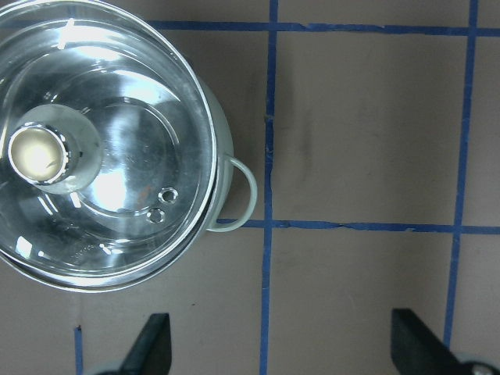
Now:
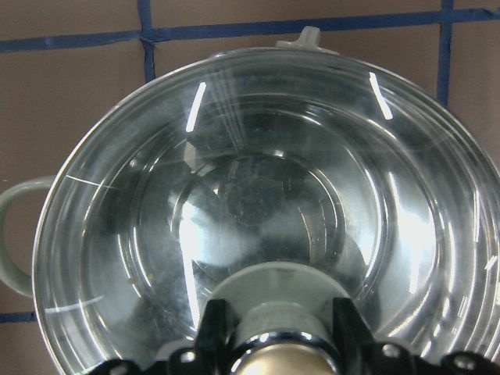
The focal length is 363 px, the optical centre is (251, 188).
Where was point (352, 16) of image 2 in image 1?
[207, 22]
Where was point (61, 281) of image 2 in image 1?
out of view
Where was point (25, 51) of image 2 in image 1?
out of view
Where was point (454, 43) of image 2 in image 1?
[278, 45]
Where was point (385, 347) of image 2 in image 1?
on the gripper
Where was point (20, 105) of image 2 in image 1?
out of view
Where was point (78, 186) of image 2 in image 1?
out of view
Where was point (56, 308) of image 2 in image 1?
out of view
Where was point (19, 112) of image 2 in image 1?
out of view
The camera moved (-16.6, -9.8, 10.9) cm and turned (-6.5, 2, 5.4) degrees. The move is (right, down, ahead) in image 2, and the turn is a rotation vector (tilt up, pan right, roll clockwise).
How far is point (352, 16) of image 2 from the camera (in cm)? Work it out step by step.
Match in image 1: (207, 22)
Lens distortion: small
With the camera's turn undone = (207, 22) rotated by (6.5, -2, -5.4) degrees = (172, -26)
Disparity in x = 172 − 352 = -180 px
Pixels from centre = 172 − 251 = -79 px
Depth = (focal length × move right − pixels from centre × move ahead) ÷ disparity = (363 × (-16.6) − (-79) × 10.9) ÷ (-180) = (-6025.8 − (-861.1)) ÷ (-180) = -5164.7 ÷ (-180) = 28.7 cm
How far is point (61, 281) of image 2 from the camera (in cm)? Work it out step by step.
Match in image 1: out of view, so can't triangulate
Depth ≈ 19.1 cm
